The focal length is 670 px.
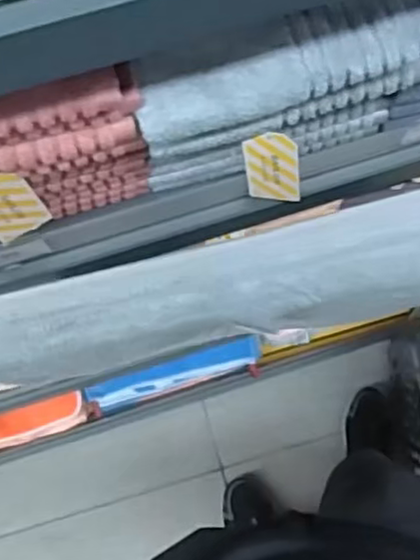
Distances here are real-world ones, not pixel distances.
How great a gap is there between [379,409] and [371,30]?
1.225 m

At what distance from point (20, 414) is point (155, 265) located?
3.438 ft

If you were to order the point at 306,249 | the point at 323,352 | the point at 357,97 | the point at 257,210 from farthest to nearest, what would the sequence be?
the point at 323,352 > the point at 257,210 > the point at 357,97 > the point at 306,249

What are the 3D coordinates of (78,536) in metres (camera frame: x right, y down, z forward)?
(-0.297, 0.583, 1.534)

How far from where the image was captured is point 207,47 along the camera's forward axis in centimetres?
37.8

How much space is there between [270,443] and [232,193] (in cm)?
106.4

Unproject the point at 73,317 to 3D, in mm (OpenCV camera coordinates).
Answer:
(-68, 19, 339)

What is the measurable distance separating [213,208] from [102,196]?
0.091 metres

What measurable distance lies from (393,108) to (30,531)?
1.330m

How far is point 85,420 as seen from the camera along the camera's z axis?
4.254 ft

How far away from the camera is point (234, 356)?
1277mm

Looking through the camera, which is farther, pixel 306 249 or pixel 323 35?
pixel 323 35

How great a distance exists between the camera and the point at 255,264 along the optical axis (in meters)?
0.334

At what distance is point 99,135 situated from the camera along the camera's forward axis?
0.392 m

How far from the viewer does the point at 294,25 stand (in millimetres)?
387

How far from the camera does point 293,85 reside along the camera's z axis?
391 millimetres

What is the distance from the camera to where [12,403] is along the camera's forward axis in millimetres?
1148

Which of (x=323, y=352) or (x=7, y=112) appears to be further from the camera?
(x=323, y=352)

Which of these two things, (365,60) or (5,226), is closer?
(365,60)

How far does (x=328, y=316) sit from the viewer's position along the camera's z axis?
16.89 inches

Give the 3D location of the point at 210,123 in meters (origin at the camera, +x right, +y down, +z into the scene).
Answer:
(0.001, -0.091, 0.389)

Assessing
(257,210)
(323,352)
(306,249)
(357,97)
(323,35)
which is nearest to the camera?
(306,249)

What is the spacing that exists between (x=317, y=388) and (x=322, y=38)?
3.926 feet
